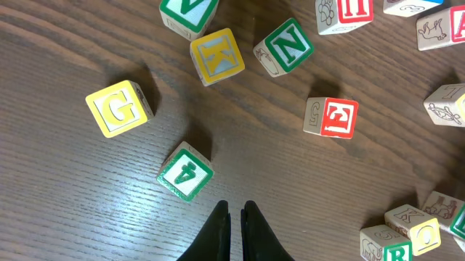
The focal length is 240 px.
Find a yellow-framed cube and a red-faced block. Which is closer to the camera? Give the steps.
Yellow-framed cube: pixel (118, 104), depth ≈ 15.3 cm
Red-faced block: pixel (330, 112), depth ≈ 18.2 cm
Comparison: 15.3 < 18.2
Closer to the camera: yellow-framed cube
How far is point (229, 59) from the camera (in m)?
0.163
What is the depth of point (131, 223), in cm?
19.3
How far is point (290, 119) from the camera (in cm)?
20.8
